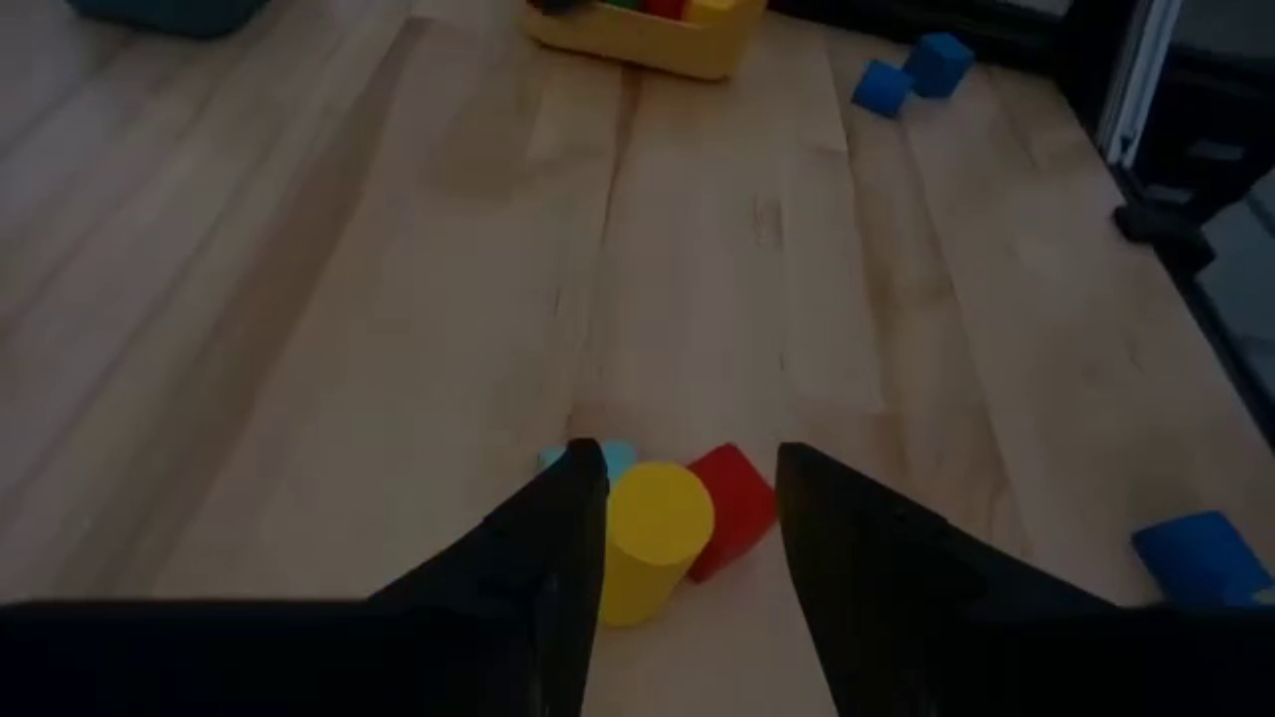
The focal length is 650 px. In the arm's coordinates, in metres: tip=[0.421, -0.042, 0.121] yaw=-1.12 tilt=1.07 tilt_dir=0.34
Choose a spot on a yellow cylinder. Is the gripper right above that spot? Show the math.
Yellow cylinder: at (648, 528)
Where the gripper would land: (604, 671)
Error right in the image ~ 0.002 m
Error up in the image ~ 0.017 m
Image right, in the arm's axes = (cos(yaw), sin(yaw)) = (cos(-1.12), sin(-1.12)) = (0.436, -0.900)
Image up, in the arm's axes = (-sin(yaw), cos(yaw)) = (0.900, 0.436)
Move = error right * image right + error up * image up = 0.002 * (0.436, -0.900) + 0.017 * (0.900, 0.436) = (0.016, 0.006) m
Goal = tip + move = (0.421, -0.042) + (0.016, 0.006) = (0.437, -0.036) m
Distance to move = sqrt(0.016**2 + 0.006**2) = 0.017 m
Lined up (within 0.02 m)? 0.017 < 0.02, so yes
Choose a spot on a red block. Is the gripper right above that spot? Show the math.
Red block: at (736, 504)
Where the gripper would land: (604, 671)
Error right in the image ~ 0.034 m
Error up in the image ~ 0.041 m
Image right, in the arm's axes = (cos(yaw), sin(yaw)) = (cos(-1.12), sin(-1.12)) = (0.436, -0.900)
Image up, in the arm's axes = (-sin(yaw), cos(yaw)) = (0.900, 0.436)
Move = error right * image right + error up * image up = 0.034 * (0.436, -0.900) + 0.041 * (0.900, 0.436) = (0.052, -0.013) m
Goal = tip + move = (0.421, -0.042) + (0.052, -0.013) = (0.473, -0.055) m
Distance to move = sqrt(0.052**2 + (-0.013)**2) = 0.054 m
Lined up (within 0.02 m)? 0.054 >= 0.02, so no
